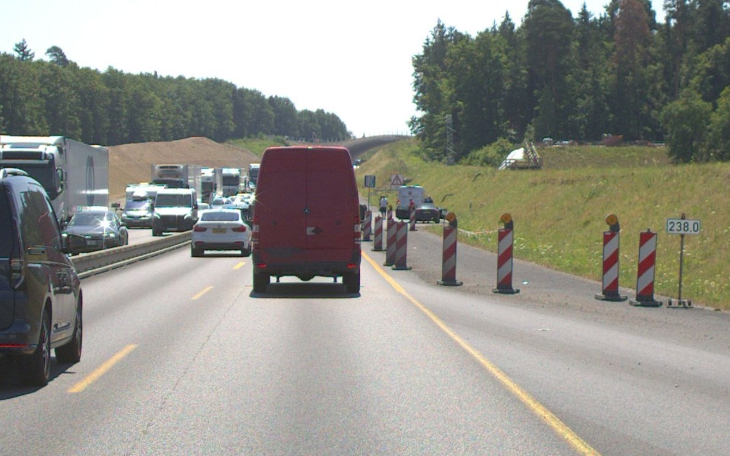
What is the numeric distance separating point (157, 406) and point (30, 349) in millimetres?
1083

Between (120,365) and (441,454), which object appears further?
(120,365)

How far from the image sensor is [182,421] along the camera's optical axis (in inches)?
584

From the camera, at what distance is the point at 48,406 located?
15.7m

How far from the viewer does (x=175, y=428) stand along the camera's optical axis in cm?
1423

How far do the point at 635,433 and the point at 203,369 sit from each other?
20.1 ft

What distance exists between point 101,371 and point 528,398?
444 cm

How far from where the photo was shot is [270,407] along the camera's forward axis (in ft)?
52.0

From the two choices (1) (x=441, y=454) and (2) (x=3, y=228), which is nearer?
(1) (x=441, y=454)

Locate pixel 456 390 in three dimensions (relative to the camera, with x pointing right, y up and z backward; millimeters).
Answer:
(764, -1351, -17376)

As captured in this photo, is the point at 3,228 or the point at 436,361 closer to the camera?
the point at 3,228

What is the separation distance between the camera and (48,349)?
16334 mm

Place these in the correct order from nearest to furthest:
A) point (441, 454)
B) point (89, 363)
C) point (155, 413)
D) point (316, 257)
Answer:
point (441, 454)
point (155, 413)
point (89, 363)
point (316, 257)

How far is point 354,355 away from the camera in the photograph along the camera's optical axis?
21063 millimetres

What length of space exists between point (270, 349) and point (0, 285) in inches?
254

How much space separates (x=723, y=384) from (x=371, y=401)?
352cm

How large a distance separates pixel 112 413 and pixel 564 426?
130 inches

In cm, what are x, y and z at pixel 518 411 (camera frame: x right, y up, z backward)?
(116, -138, -1567)

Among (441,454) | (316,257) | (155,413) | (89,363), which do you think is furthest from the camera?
(316,257)

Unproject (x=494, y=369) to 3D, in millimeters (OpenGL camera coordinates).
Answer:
(1221, -1318, -19550)

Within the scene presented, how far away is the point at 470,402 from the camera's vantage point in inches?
651

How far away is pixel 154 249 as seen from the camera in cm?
5874

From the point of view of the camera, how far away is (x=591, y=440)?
13.8 m
